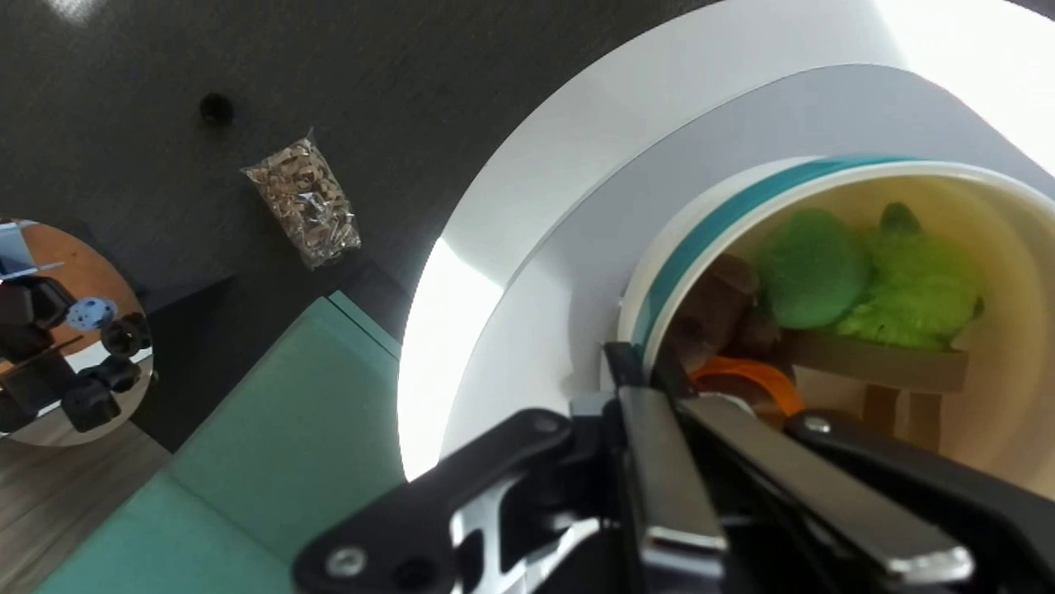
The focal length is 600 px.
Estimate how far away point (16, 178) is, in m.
1.439
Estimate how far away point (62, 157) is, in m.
1.423
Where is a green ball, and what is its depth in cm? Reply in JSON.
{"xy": [814, 266], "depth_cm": 17.5}
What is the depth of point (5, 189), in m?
1.446
